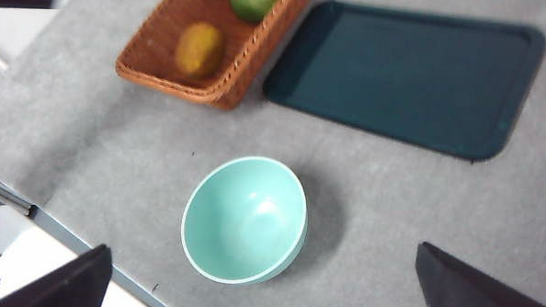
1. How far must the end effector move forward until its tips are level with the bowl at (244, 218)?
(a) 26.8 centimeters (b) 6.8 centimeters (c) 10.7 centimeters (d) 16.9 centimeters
a
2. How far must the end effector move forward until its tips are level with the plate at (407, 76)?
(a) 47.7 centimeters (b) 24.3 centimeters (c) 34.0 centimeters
c
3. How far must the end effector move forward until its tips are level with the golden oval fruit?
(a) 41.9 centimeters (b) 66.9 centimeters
a
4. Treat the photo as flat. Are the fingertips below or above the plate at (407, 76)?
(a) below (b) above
a
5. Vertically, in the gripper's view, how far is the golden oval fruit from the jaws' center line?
Up by 1.0 centimeters.
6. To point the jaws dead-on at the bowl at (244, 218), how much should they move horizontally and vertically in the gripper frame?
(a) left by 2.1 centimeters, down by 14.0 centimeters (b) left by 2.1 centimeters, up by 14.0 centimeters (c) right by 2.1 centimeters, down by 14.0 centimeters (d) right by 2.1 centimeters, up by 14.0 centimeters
a
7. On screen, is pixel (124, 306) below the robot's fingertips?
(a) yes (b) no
a
